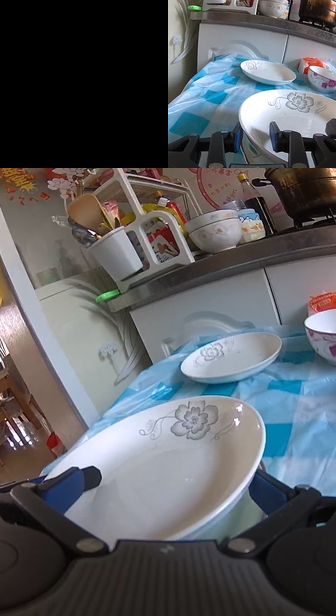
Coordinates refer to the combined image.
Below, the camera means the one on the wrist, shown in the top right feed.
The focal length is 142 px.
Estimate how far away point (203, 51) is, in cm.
55.0
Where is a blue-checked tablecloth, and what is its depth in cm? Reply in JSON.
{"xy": [199, 103], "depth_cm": 24.0}
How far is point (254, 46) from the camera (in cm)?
53.4
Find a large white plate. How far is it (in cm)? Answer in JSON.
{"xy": [297, 115], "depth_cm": 21.6}
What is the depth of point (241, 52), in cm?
54.7
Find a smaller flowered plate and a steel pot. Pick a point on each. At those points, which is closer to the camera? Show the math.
Smaller flowered plate: pixel (268, 72), depth ~ 45.5 cm
Steel pot: pixel (320, 5), depth ~ 56.2 cm
Comparison: 45.5 < 56.2
Answer: smaller flowered plate
